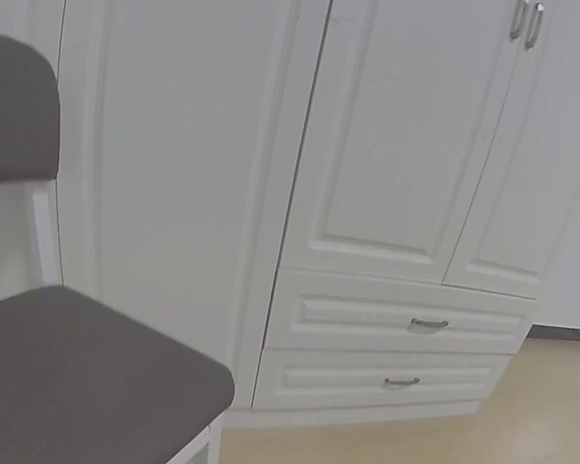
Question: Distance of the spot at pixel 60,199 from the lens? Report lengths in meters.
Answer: 0.567 meters.

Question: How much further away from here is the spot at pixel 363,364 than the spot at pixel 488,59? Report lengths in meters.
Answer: 0.156 meters.

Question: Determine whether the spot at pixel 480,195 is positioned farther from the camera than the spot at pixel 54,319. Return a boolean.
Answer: True

